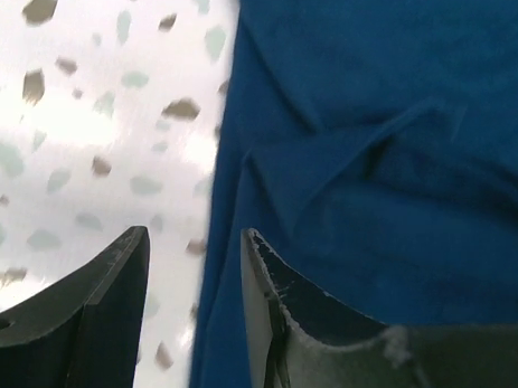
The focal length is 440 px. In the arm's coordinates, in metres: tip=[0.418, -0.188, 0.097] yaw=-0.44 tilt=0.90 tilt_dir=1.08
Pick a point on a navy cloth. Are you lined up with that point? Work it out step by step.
Navy cloth: pixel (393, 151)
Where the gripper would land, going straight down: (188, 220)
Error right in the picture ≈ 0.095 m
Error up in the picture ≈ 0.035 m
Picture right, in the arm's axes = (cos(yaw), sin(yaw)) = (cos(-0.44), sin(-0.44)) = (0.905, -0.426)
Picture up, in the arm's axes = (-sin(yaw), cos(yaw)) = (0.426, 0.905)
Move = error right · picture right + error up · picture up = 0.095 · (0.905, -0.426) + 0.035 · (0.426, 0.905) = (0.101, -0.009) m
New position = tip + move = (0.418, -0.188) + (0.101, -0.009) = (0.519, -0.197) m
Distance to move = √(0.101² + (-0.009)²) = 0.101 m
Lined up (within 0.02 m)? 0.101 ≥ 0.02, so no
